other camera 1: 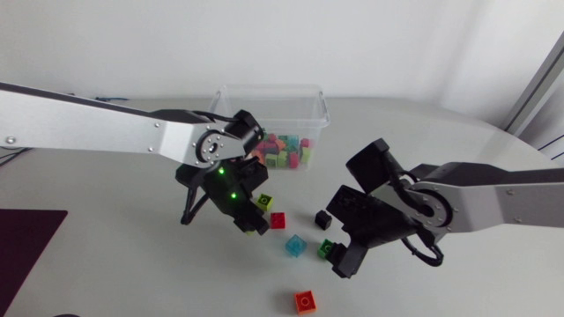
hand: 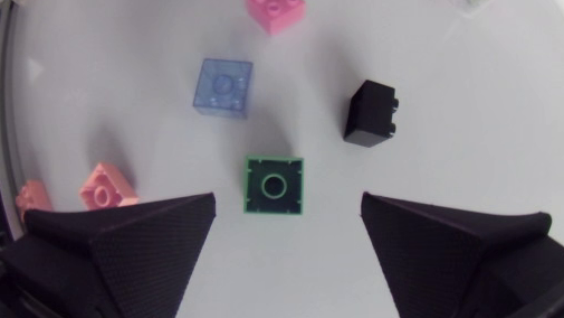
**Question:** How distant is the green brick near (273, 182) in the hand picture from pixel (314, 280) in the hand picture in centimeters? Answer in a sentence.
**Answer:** Measured in 3D, the distance from pixel (314, 280) in the hand picture to the green brick near (273, 182) in the hand picture is 7.2 cm.

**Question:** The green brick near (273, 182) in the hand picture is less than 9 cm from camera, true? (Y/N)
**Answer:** N.

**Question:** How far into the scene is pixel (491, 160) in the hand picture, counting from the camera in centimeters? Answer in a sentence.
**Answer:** Looking through the camera, pixel (491, 160) in the hand picture is about 16.2 cm away.

